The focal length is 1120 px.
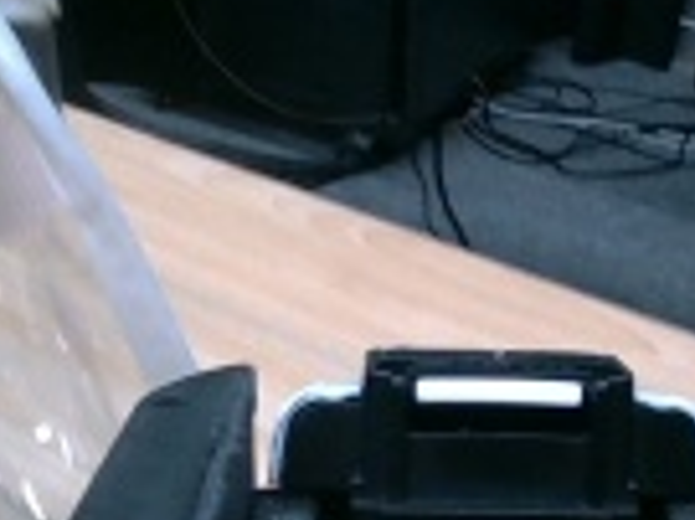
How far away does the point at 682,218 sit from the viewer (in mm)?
1656

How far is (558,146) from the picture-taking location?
1828 millimetres

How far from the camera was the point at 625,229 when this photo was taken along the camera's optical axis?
1.628m

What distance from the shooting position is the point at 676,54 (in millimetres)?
2053

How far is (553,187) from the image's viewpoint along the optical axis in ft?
5.667

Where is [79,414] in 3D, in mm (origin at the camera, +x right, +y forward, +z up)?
(-88, 371, -52)

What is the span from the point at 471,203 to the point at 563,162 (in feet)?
0.657

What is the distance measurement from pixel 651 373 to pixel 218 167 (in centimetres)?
22.7

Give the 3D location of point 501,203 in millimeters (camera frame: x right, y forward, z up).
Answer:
(234, 1688, 82)

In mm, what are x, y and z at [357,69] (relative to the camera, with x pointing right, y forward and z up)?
(17, 1619, 265)

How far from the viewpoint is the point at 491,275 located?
459mm

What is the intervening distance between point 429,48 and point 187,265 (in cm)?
126.1

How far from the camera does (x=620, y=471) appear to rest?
0.303ft

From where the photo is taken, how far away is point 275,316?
435 mm

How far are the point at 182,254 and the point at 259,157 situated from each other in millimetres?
1231

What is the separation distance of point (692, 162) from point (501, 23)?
38.1 centimetres

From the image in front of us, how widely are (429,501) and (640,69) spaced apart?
6.739 feet

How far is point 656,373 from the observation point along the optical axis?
0.409 meters
